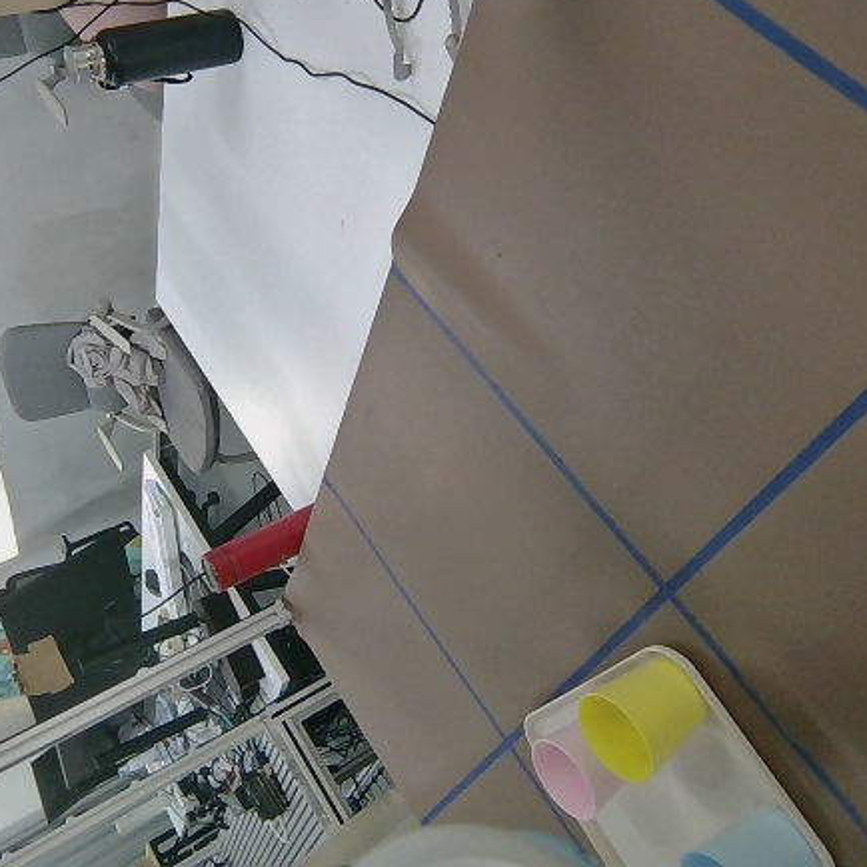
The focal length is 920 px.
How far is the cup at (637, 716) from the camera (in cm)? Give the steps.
Real size ≈ 9.9 cm
Opposite edges: (597, 757), (683, 671)
Size in pixels = √((683 − 597)² + (757 − 671)²) = 122 px
Distance = focal length × real size / size in pixels = 920 × 9.9 / 122 = 74.7 cm
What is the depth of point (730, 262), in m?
0.593
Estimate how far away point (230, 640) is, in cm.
144.7
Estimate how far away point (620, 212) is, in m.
0.655
